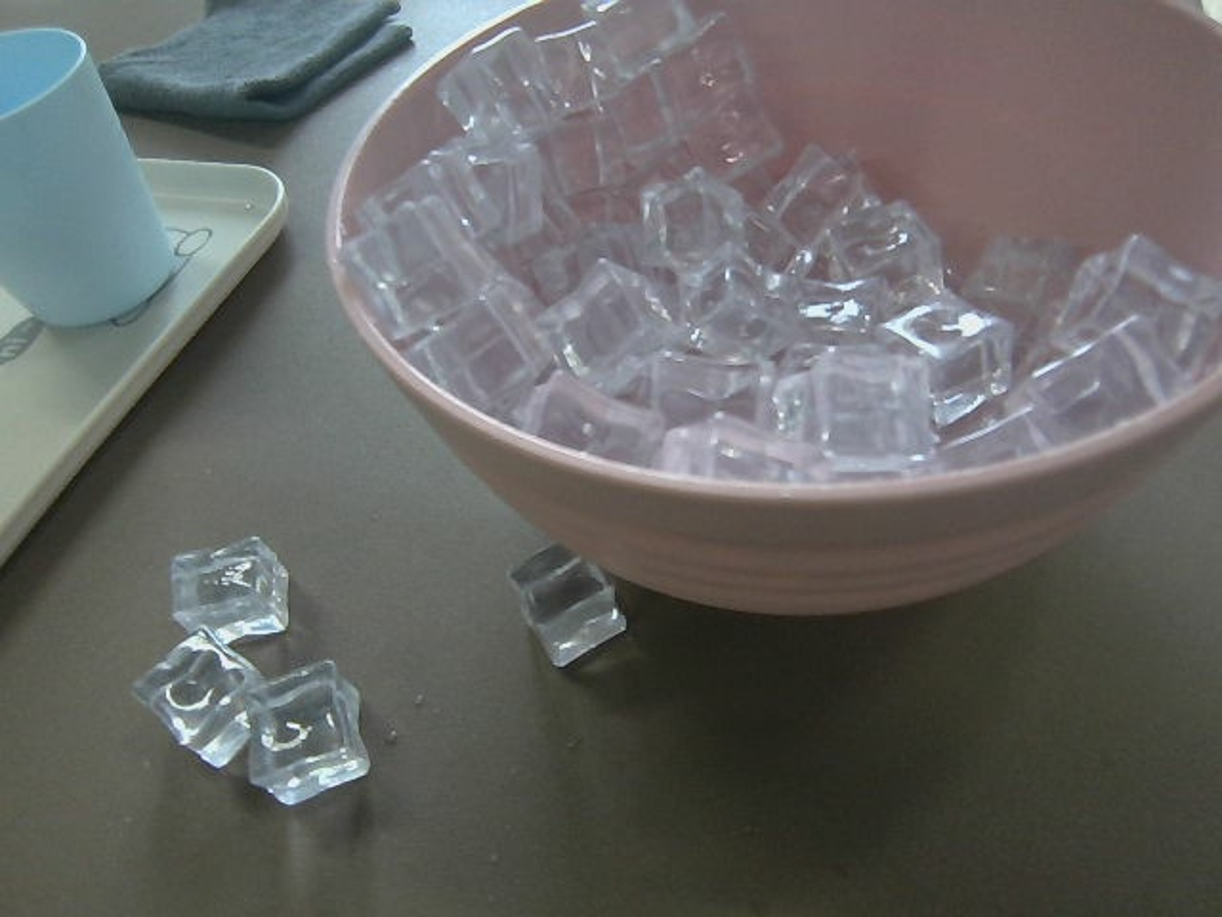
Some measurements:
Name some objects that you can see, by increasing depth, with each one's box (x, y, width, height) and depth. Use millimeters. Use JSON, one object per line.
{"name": "clear ice cube", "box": [659, 415, 160, 68], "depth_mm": 163}
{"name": "clear ice cube", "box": [521, 371, 145, 95], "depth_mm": 169}
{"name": "clear ice cube", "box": [804, 346, 132, 130], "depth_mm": 170}
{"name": "clear ice cube", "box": [1054, 235, 168, 141], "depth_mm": 174}
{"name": "clear ice cube", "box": [405, 275, 149, 141], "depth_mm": 184}
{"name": "clear ice cube", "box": [248, 661, 122, 143], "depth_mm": 212}
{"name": "clear ice cube", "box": [538, 260, 140, 130], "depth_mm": 215}
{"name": "clear ice cube", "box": [132, 629, 128, 139], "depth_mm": 218}
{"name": "pink bowl", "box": [328, 0, 894, 615], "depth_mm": 221}
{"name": "clear ice cube", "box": [437, 27, 121, 109], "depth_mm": 229}
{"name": "clear ice cube", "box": [508, 544, 118, 123], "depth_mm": 230}
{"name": "clear ice cube", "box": [170, 537, 118, 107], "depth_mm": 234}
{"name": "clear ice cube", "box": [825, 201, 118, 107], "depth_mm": 252}
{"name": "light blue cup", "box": [0, 29, 172, 298], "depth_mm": 303}
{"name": "white tray", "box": [0, 160, 286, 404], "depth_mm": 304}
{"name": "gray cloth", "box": [99, 0, 313, 120], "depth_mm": 447}

